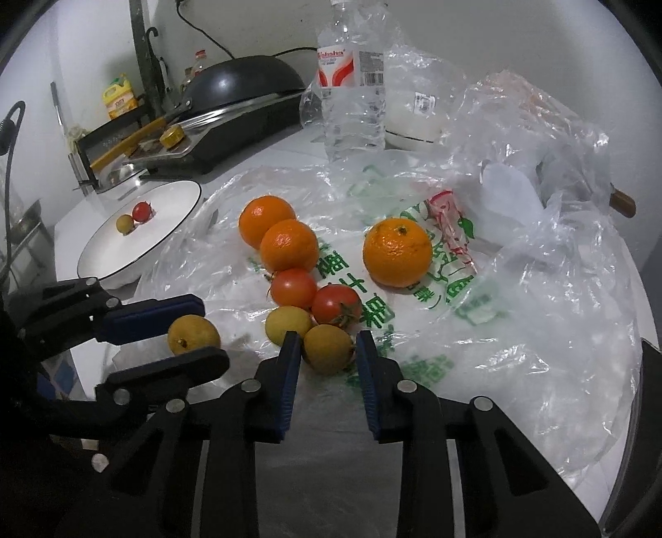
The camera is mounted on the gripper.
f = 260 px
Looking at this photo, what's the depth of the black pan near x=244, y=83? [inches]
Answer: 14.8 in
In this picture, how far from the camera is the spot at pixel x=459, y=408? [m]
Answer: 0.067 m
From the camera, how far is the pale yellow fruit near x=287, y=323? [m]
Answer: 0.128 m
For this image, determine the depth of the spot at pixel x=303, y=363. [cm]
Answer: 13.3 cm
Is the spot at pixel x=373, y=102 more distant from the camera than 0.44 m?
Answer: no
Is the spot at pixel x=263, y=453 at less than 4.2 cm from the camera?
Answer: no
